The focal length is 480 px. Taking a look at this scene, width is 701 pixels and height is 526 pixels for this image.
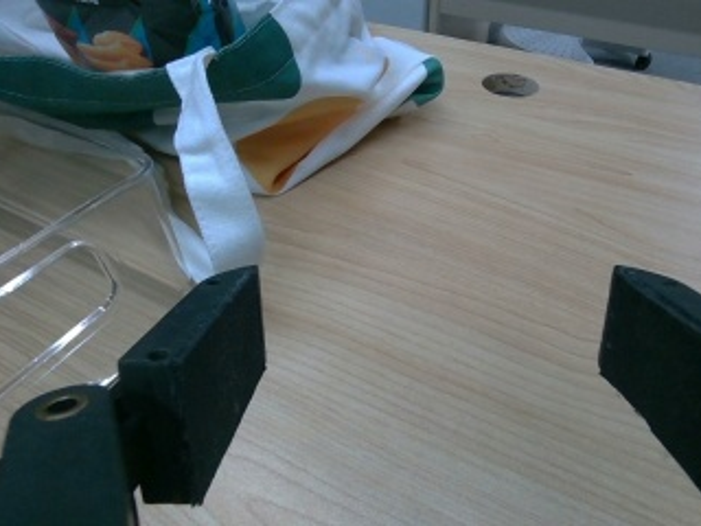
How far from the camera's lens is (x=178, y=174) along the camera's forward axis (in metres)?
0.323

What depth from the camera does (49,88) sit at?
0.859 ft

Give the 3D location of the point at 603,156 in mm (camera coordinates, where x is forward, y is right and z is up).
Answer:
(319, 178, 75)

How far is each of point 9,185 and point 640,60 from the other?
6.937 ft

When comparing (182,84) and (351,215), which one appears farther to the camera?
(351,215)

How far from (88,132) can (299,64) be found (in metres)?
0.153

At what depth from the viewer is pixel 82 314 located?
237mm

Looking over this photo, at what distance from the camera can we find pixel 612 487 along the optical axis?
0.537 feet

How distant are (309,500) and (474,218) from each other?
0.177m

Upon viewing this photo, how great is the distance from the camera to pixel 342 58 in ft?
0.945

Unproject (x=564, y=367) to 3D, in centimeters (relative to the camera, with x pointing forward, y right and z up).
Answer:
(20.1, 9.4, -4.6)

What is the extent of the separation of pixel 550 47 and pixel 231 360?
76.77 inches

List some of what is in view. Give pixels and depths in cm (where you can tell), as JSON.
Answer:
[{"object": "small round dark disc", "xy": [511, 84], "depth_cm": 40.9}, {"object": "clear plastic tray", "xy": [16, 231]}]

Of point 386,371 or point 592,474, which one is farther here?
point 386,371

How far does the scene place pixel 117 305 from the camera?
0.240 meters

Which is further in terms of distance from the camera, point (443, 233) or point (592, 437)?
point (443, 233)

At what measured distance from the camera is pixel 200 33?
0.264 meters

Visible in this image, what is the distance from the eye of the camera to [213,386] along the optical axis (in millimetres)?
77
